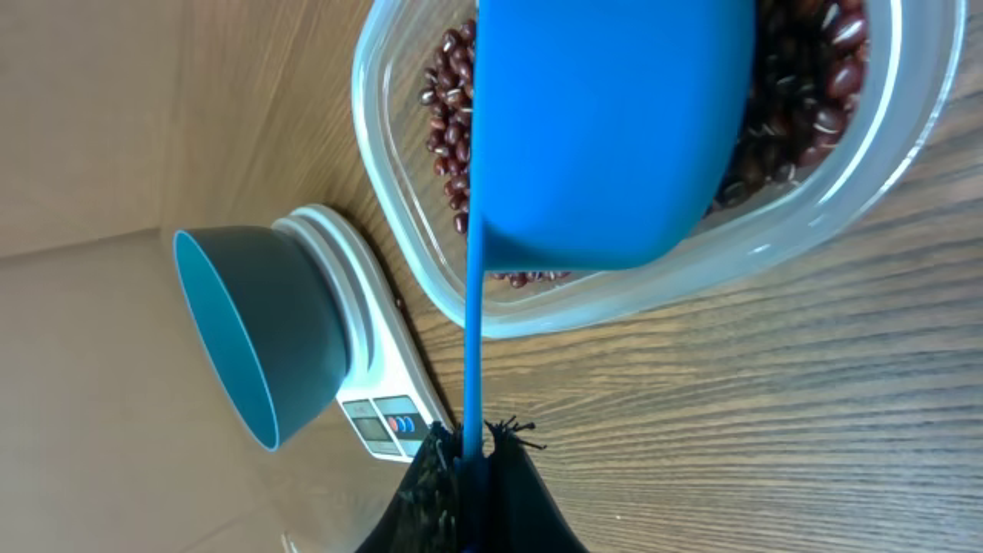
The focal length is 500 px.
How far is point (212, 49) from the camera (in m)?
0.481
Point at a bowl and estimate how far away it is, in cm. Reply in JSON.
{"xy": [261, 304], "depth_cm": 29.6}
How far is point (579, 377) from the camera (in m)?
0.251
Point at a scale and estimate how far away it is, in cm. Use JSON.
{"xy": [387, 397], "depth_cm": 37.7}
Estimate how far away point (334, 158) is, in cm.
36.7
